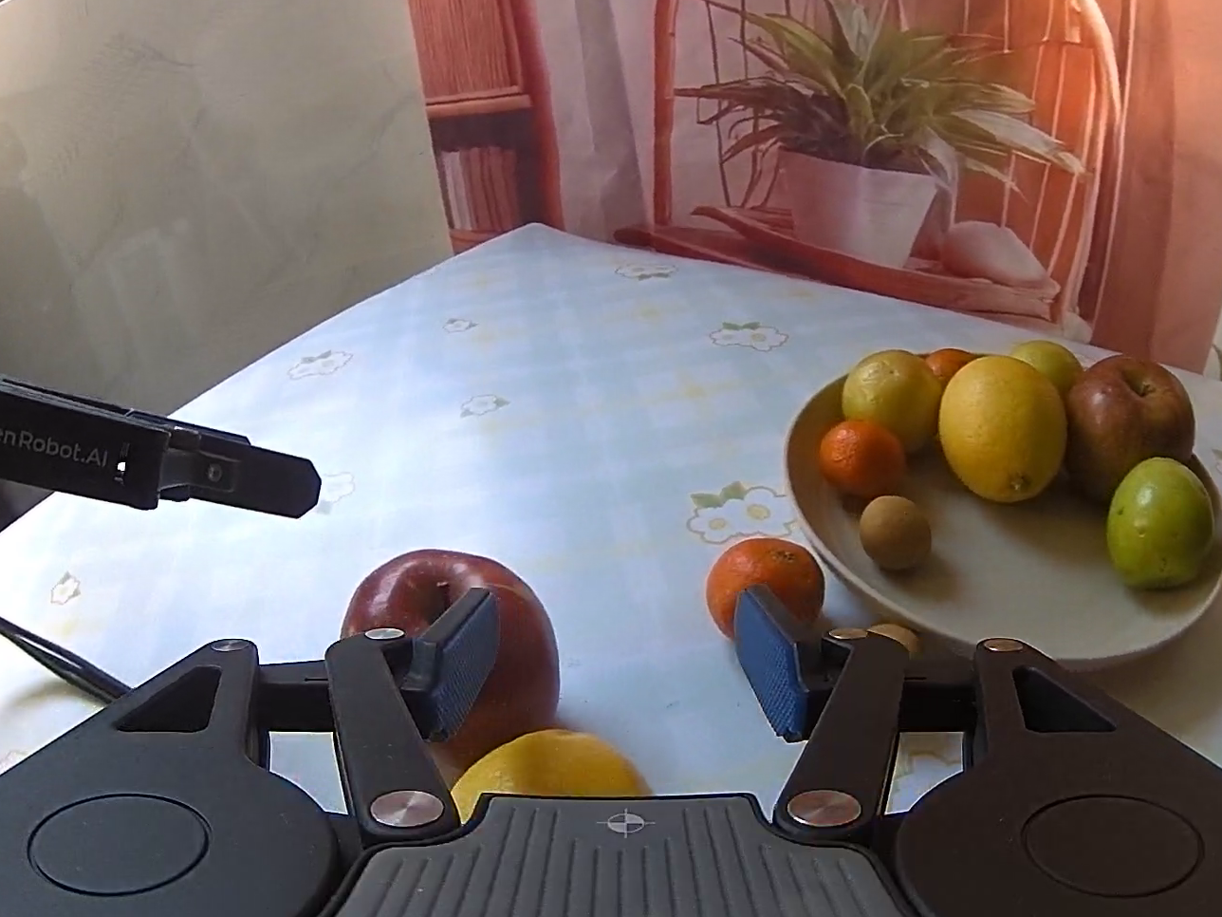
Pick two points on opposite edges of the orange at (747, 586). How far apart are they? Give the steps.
True span ≈ 3.8 cm
Endpoints: (706, 594), (822, 574)
Span in the image = √((822 - 706)² + (594 - 574)²) = 118 px
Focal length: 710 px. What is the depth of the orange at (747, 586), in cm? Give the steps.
Distance = focal length · true span / span in the image = 710 · 3.8 / 118 = 22.9 cm
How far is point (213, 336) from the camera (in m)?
0.975
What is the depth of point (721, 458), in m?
0.321
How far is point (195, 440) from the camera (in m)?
0.167
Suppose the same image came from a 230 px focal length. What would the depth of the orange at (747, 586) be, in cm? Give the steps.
Distance = focal length · true span / span in the image = 230 · 3.8 / 118 = 7.4 cm
